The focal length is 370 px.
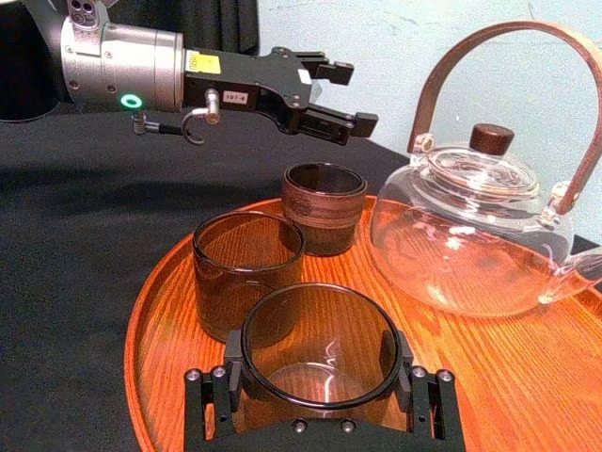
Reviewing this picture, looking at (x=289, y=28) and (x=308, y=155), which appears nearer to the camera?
(x=308, y=155)

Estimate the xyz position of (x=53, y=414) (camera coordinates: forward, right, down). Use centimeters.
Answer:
(18.3, -12.4, 9.1)

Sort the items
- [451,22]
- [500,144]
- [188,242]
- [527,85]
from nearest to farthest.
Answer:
[500,144] < [188,242] < [527,85] < [451,22]

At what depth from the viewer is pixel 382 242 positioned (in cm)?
28.4

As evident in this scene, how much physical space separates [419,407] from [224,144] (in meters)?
0.49

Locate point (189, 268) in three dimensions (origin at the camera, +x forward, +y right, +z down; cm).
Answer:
(28.4, -8.7, 2.8)

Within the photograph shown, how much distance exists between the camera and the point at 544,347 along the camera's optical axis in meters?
0.25

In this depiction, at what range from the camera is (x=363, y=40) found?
0.62 m

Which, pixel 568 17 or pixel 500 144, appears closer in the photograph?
pixel 500 144

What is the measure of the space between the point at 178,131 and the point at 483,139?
0.25 meters

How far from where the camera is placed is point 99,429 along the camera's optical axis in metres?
0.18

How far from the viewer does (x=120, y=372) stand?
20.6 centimetres

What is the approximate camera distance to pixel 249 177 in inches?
18.05

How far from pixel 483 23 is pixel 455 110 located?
0.348 feet

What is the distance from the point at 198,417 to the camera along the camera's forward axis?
0.460ft

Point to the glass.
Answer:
[315,354]

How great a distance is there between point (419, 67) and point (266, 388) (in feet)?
1.74

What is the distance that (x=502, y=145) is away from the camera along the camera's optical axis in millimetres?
250
